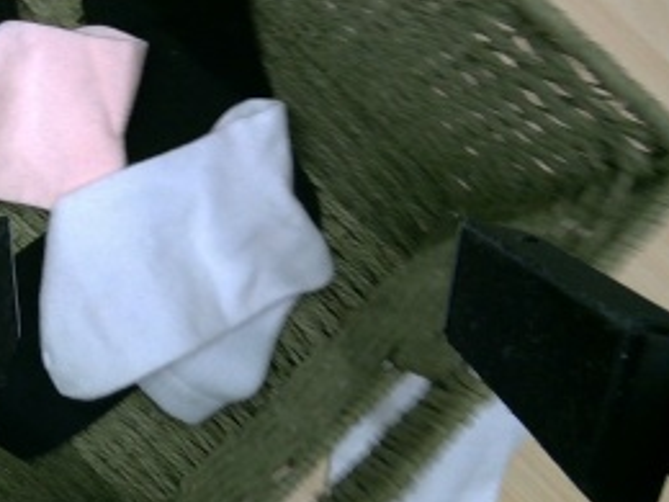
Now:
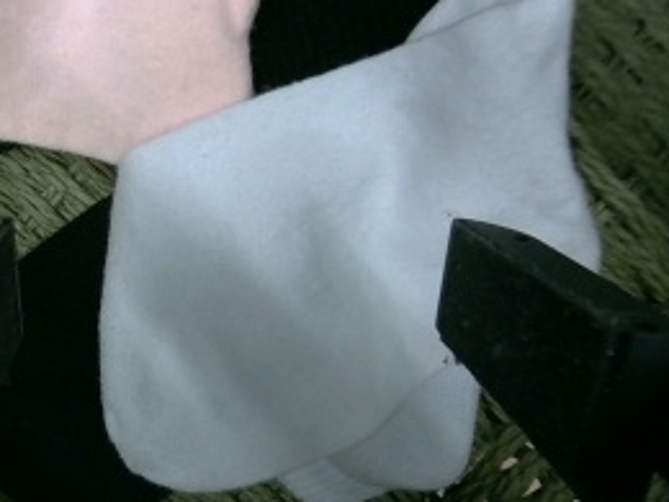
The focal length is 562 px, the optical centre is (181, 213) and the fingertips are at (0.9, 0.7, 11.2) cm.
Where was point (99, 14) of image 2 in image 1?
[39, 126]
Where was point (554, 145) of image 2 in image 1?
[279, 186]
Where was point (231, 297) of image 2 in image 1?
[114, 277]
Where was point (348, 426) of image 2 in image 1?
[179, 346]
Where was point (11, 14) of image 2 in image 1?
out of view
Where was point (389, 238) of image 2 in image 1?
[205, 242]
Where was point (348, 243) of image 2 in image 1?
[181, 245]
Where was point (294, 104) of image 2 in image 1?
[147, 170]
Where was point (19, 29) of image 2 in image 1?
out of view
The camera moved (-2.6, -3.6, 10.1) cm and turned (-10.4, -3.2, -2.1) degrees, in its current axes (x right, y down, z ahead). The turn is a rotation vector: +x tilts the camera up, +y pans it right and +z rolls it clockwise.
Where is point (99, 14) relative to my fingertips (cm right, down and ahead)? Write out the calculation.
Match in image 1: (39, 126)
Lens distortion: small
With the camera's turn undone = (39, 126) rotated by (10.4, 3.2, 2.1) degrees = (72, 14)
Disparity in x = 72 - 99 = -27 px
Pixels from centre = 72 - 181 = -109 px
Depth = (focal length · move right - pixels from centre · move ahead) / disparity = (562 · (-2.6) - (-109) · 10.1) / (-27) = (-1461.2 - (-1100.9)) / (-27) = -360.3 / (-27) = 13.3 cm
Right of the camera = (x - centre x) · depth / focal length = (99 - 181) · 13.3 / 562 = -1.9 cm
Down from the camera = (y - centre y) · depth / focal length = (14 - 213) · 13.3 / 562 = -4.7 cm
From the fingertips = (right, down, depth) - fingertips = (-1.9, -4.7, 13.3) - (0.9, 0.7, 11.2) = (-2.8, -5.4, 2.1) cm
Between the fingers? no
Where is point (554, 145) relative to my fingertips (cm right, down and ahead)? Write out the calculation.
Match in image 1: (279, 186)
Lens distortion: small
With the camera's turn undone = (279, 186) rotated by (10.4, 3.2, 2.1) degrees = (318, 85)
Disparity in x = 318 - 554 = -236 px
Pixels from centre = 318 - 181 = 137 px
Depth = (focal length · move right - pixels from centre · move ahead) / disparity = (562 · (-2.6) - 137 · 10.1) / (-236) = (-1461.2 - 1383.7) / (-236) = -2844.9 / (-236) = 12.1 cm
Right of the camera = (x - centre x) · depth / focal length = (554 - 181) · 12.1 / 562 = 8.0 cm
Down from the camera = (y - centre y) · depth / focal length = (145 - 213) · 12.1 / 562 = -1.5 cm
From the fingertips = (right, down, depth) - fingertips = (8.0, -1.5, 12.1) - (0.9, 0.7, 11.2) = (7.1, -2.2, 0.9) cm
Between the fingers? no
